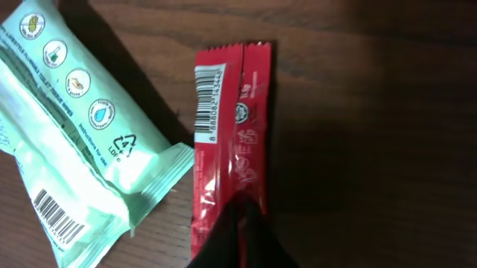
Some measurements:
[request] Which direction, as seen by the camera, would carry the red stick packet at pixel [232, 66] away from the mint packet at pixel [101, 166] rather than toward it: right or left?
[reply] right
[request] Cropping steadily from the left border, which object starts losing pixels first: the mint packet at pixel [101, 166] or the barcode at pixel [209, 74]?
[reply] the mint packet
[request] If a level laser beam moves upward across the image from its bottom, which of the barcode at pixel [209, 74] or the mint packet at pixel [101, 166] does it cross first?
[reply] the mint packet
